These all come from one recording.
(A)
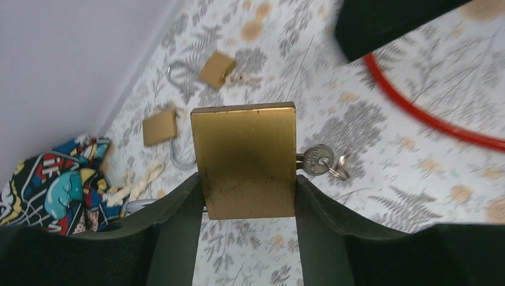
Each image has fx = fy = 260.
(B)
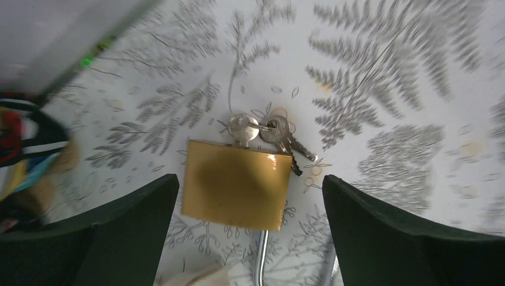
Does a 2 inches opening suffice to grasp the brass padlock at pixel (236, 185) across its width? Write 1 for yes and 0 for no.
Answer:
0
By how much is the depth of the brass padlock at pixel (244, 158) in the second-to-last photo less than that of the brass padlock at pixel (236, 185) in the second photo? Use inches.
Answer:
1.7 inches.
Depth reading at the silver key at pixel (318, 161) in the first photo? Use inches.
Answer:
5.5 inches.
